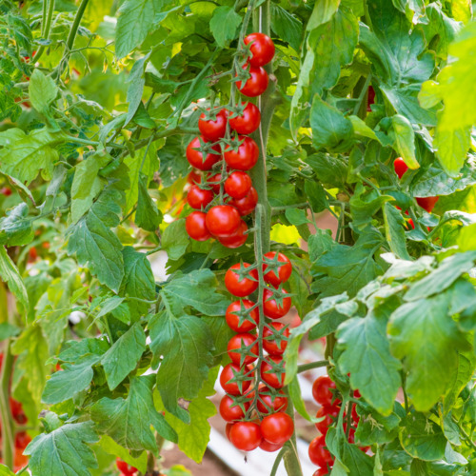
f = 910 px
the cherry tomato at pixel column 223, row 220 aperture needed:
3.1 cm
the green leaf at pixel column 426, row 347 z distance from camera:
59.1 cm
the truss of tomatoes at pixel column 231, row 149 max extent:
18.5 cm
